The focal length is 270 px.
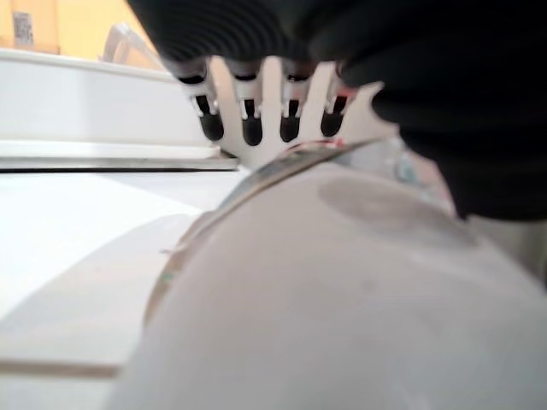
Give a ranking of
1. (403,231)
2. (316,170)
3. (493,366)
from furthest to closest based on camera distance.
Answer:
(316,170) > (403,231) > (493,366)

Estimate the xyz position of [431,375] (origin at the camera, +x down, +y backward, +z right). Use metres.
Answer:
(0.049, -0.084, 0.047)

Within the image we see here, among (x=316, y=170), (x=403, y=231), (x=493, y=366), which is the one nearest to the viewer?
(x=493, y=366)

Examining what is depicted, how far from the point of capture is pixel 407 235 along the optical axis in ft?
0.440

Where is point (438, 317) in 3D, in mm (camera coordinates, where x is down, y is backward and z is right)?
(38, -104, 61)

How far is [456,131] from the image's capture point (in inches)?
2.49

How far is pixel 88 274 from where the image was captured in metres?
0.160

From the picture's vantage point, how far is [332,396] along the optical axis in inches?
3.19

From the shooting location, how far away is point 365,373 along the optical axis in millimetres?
83

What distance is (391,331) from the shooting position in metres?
0.089

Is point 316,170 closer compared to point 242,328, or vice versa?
point 242,328

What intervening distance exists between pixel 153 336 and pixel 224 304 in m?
0.040

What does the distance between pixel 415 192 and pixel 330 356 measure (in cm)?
15.7

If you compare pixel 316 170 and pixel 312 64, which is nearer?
pixel 312 64

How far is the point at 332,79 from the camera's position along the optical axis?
114 millimetres

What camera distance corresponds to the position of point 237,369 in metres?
0.091

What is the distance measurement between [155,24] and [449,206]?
0.204 metres

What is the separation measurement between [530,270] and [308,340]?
0.123m

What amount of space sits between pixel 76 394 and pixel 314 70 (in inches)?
6.32

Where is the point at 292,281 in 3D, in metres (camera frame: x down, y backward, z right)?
(0.025, -0.108, 0.005)

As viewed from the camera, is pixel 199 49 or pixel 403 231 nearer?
pixel 199 49

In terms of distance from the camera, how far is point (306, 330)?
9.1 cm

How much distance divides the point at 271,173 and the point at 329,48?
14.2 cm
